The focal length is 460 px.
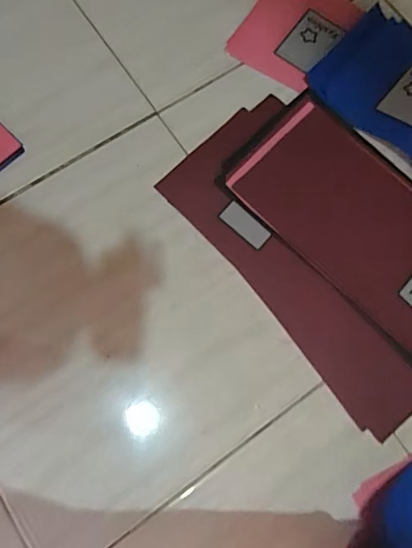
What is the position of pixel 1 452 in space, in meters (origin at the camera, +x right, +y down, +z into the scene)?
(-0.225, 0.192, 0.505)

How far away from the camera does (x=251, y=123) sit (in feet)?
2.041

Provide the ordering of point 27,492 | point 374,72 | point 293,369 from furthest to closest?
point 374,72, point 293,369, point 27,492

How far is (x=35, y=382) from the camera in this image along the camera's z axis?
0.527 metres

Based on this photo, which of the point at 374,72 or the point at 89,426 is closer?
the point at 89,426

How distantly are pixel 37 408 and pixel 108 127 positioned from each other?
361mm

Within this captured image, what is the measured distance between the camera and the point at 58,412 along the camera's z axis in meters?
0.526

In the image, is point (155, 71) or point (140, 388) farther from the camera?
point (155, 71)

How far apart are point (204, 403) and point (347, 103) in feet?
1.435

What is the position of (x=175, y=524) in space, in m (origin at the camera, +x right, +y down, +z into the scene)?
(-0.038, 0.270, 0.533)

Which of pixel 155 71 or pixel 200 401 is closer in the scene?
pixel 200 401

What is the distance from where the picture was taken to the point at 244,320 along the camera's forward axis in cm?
57.4

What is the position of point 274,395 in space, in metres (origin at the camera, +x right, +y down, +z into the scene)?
(0.076, 0.139, 0.570)

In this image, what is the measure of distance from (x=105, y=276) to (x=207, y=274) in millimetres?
125

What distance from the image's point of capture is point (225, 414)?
21.89 inches

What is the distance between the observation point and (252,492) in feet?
1.797

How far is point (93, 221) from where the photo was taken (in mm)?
574

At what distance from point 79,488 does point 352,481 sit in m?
0.303

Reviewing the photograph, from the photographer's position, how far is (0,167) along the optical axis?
559 mm

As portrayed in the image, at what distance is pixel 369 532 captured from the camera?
547 millimetres

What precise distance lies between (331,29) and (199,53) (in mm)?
198

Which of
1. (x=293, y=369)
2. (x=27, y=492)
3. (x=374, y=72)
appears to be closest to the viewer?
(x=27, y=492)

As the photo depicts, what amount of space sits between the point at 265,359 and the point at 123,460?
197 mm
